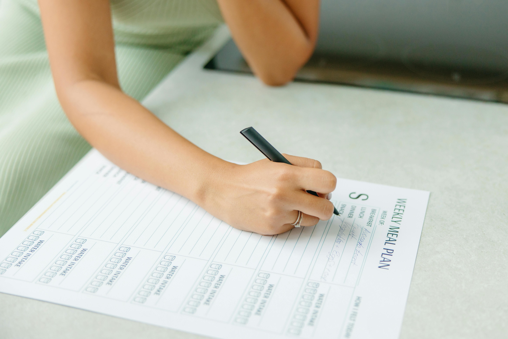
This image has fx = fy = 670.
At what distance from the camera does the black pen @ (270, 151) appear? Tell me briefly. 26.0 inches, roughly.
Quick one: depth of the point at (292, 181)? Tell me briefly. Close to 25.4 inches.
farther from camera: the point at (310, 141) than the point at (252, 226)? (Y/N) Y
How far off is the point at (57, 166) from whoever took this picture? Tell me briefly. About 32.1 inches from the camera.
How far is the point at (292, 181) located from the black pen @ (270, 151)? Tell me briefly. 1.5 inches
